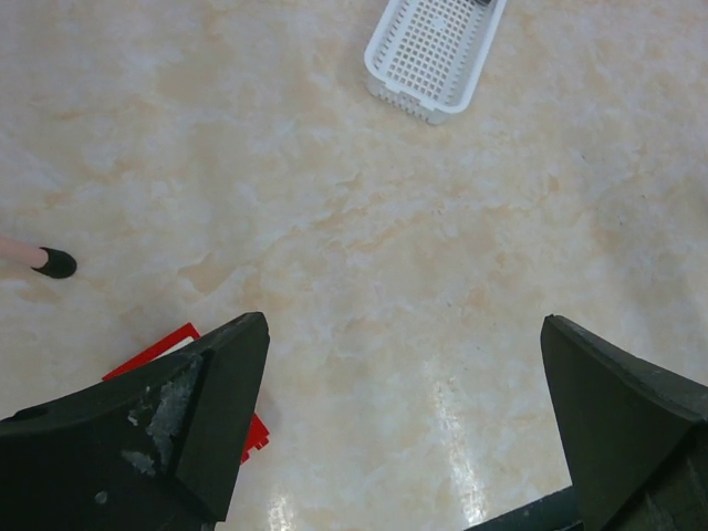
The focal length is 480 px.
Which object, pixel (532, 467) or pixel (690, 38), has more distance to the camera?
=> Pixel (690, 38).
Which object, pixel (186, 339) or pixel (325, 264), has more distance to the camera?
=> Pixel (325, 264).
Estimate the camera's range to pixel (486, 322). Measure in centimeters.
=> 42 centimeters.
